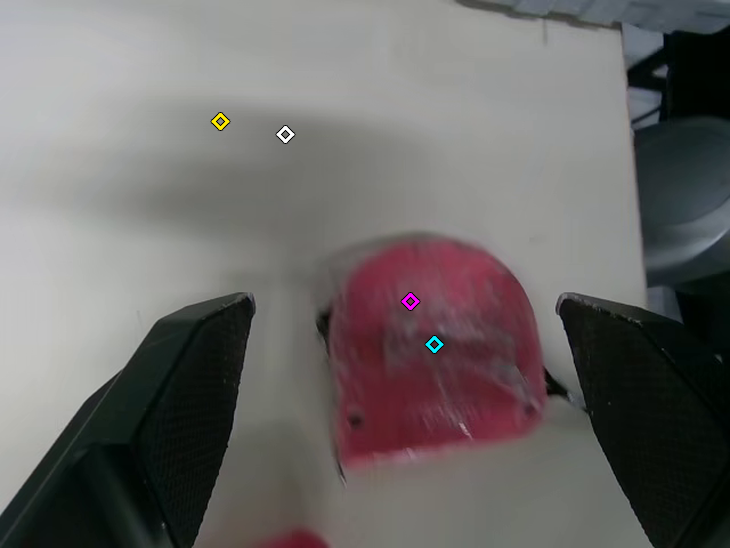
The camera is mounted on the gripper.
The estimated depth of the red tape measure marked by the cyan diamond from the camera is 100 mm.
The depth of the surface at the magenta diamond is 105 mm.
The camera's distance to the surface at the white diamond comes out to 140 mm.
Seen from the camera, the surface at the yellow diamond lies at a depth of 137 mm.
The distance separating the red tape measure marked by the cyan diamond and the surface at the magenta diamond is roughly 12 mm.
